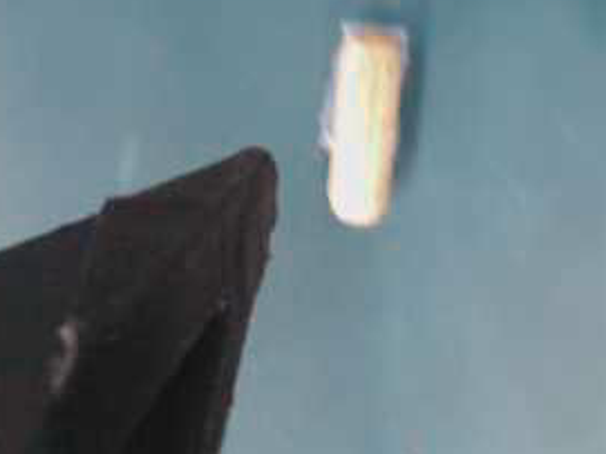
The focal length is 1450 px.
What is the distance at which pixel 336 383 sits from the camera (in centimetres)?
21.3

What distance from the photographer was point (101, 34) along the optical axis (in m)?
0.19

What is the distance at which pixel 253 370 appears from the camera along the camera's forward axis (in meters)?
0.21

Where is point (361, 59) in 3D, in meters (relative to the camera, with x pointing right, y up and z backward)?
(0.007, 0.021, -0.186)

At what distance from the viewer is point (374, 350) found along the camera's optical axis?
21.0 centimetres

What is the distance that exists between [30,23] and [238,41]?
0.089 ft

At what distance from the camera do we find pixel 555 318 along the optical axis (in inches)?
8.05

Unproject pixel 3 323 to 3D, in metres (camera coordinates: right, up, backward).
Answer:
(-0.018, -0.006, -0.090)

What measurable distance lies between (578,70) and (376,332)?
0.05 meters

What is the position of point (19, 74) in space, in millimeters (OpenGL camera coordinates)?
(-38, 20, -196)

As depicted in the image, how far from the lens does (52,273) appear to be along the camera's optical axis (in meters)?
0.10

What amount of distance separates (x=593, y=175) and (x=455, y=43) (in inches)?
1.05

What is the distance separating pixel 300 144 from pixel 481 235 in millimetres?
28

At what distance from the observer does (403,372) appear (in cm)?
21.1

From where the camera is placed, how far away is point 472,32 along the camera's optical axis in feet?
0.61

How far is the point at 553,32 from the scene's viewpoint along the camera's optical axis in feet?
0.61
